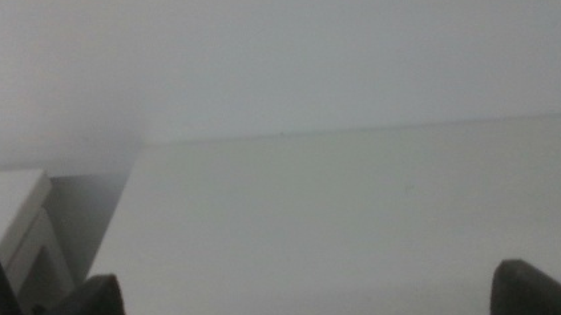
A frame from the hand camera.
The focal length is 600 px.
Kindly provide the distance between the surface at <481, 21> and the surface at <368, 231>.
The distance from the surface at <481, 21> to the surface at <368, 231> is 25.9 centimetres.
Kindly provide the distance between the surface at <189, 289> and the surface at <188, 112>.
The distance from the surface at <189, 289> to the surface at <188, 112> is 25.3 centimetres.
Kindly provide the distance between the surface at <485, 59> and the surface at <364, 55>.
The distance from the surface at <485, 59> to the surface at <364, 55> is 12.9 centimetres.
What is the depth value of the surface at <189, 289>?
Along the camera's viewing axis, the surface at <189, 289> is 49.8 centimetres out.
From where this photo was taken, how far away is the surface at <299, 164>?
The surface at <299, 164> has a depth from the camera of 64.6 centimetres.
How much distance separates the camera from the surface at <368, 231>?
Seen from the camera, the surface at <368, 231> lies at a depth of 53.2 centimetres.
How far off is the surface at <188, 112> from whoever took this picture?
The surface at <188, 112> has a depth from the camera of 69.1 centimetres.
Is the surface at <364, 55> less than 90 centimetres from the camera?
Yep
